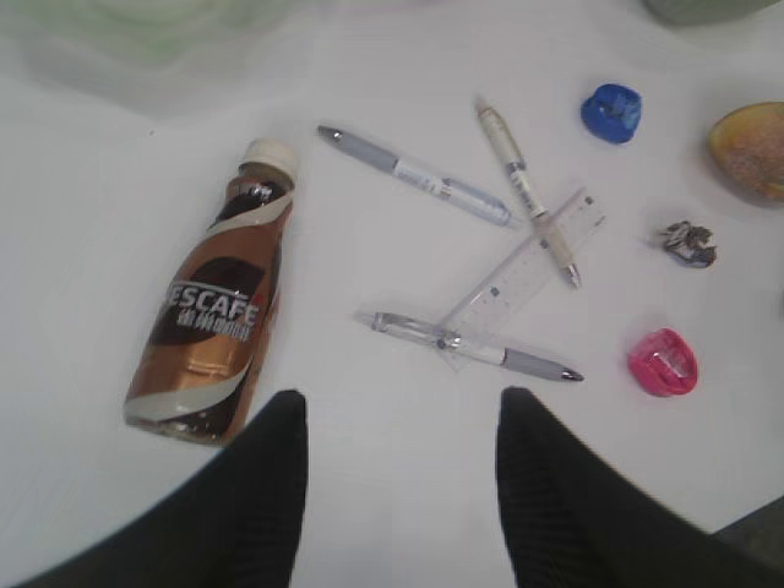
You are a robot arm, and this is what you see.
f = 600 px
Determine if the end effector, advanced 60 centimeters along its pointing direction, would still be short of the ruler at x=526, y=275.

no

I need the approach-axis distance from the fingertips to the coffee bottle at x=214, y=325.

161 millimeters

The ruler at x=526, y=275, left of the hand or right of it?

right

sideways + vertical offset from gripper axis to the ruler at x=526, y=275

right by 82 millimeters, then down by 68 millimeters

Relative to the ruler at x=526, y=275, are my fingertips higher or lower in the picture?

lower

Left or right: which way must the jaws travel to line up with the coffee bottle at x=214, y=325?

left

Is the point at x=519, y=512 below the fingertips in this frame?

yes

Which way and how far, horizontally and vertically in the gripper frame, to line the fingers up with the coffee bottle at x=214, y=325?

left by 89 millimeters, then down by 55 millimeters

